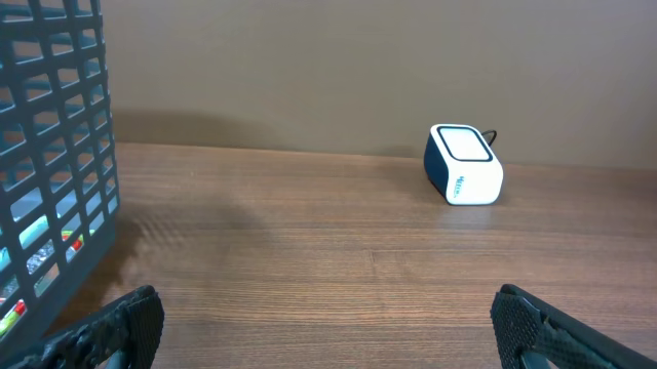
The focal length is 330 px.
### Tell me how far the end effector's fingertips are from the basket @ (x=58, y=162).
10.7 inches

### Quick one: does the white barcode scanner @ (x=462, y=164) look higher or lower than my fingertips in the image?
higher

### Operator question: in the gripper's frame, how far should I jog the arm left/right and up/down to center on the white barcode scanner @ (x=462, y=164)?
7.6 inches to the right / 4.4 inches down

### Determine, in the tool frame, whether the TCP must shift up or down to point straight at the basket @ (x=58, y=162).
down

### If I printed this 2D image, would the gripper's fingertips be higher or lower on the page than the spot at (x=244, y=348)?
higher

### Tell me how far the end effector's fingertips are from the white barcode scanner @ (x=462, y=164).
17.1 inches

